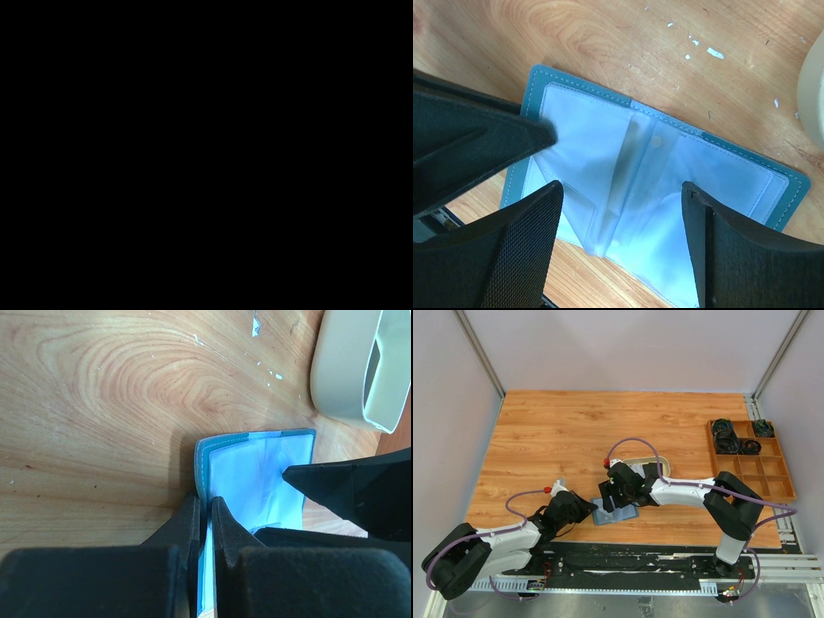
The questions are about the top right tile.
How far is the beige tray at pixel <816, 122> displaced sideways from the gripper fingers? 0.070 meters right
Which way is the holder at pixel <748, 173> from the gripper, left or right? right
